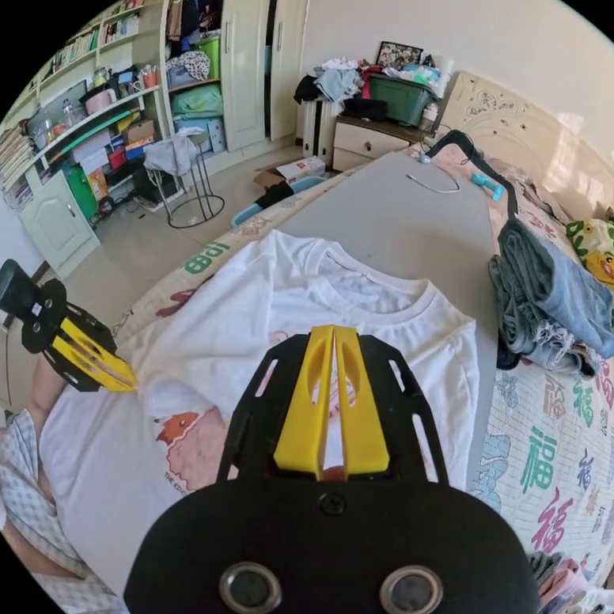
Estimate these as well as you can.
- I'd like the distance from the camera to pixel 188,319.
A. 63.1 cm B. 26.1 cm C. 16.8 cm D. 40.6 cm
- B
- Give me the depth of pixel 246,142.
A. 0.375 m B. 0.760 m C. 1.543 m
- C
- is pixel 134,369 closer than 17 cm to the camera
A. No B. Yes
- A
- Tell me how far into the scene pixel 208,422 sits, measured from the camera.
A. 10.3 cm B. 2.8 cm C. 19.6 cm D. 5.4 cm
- C
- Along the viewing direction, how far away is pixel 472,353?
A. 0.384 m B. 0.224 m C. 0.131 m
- B
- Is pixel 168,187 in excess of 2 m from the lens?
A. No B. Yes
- A
